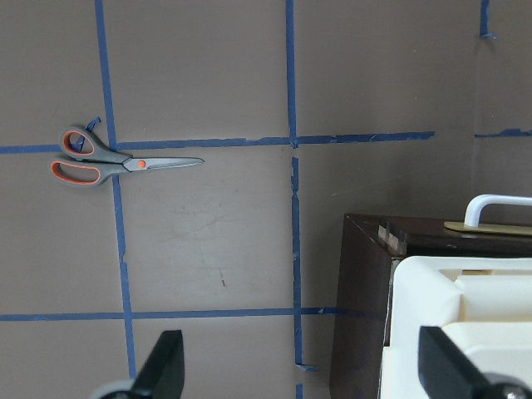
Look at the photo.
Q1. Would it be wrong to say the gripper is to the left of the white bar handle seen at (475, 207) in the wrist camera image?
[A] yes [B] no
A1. [B]

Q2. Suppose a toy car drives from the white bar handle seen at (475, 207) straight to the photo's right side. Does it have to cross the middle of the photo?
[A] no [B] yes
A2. [A]

